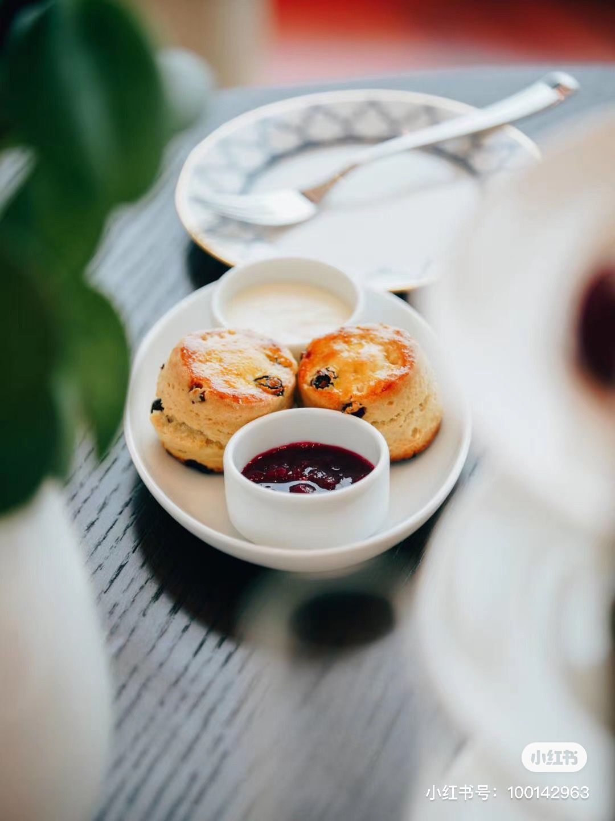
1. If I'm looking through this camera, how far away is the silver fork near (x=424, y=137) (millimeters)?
Approx. 700 millimeters.
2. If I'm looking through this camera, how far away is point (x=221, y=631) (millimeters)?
Approx. 478 millimeters.
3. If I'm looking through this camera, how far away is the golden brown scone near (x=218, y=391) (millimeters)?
Approx. 530 millimeters.
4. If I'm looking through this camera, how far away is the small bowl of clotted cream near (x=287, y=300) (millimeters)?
Approx. 620 millimeters.
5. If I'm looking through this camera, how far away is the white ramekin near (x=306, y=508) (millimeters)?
Approx. 488 millimeters.
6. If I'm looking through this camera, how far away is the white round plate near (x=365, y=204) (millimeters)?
Approx. 686 millimeters.
